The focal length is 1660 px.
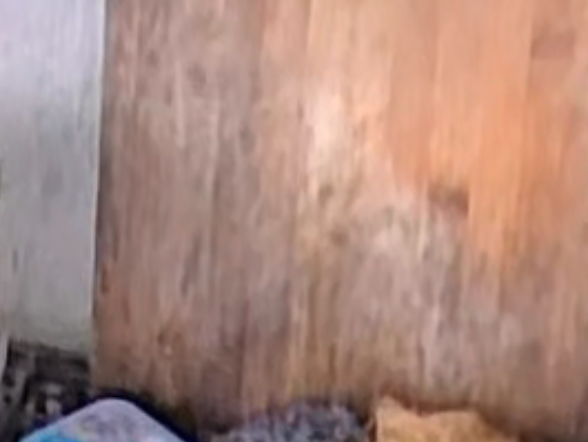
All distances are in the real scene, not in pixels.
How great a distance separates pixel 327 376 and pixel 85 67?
0.236m

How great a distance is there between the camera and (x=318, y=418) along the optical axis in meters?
0.857

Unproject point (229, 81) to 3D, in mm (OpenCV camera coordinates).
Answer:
(-34, -74, 880)

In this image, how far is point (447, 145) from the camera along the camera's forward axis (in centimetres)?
88.1

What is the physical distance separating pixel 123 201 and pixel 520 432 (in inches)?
9.59

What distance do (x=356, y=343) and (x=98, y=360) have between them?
5.58 inches

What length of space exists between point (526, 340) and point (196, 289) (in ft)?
0.583

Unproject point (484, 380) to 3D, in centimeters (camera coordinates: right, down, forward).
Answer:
(10.1, 8.5, 88.7)

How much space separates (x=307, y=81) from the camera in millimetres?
881

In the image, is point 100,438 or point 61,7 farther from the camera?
point 61,7

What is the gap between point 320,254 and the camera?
889 mm

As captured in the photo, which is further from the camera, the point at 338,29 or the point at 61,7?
the point at 61,7

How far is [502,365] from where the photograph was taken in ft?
2.908

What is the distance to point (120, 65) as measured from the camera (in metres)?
0.879

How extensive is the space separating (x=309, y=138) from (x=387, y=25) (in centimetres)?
7.1

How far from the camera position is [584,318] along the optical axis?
0.880 m

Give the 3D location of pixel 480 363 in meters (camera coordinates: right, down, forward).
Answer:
(0.098, 0.075, 0.887)

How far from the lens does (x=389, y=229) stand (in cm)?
88.3

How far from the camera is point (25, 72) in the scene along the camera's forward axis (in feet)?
3.242

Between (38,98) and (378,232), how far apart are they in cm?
24.5
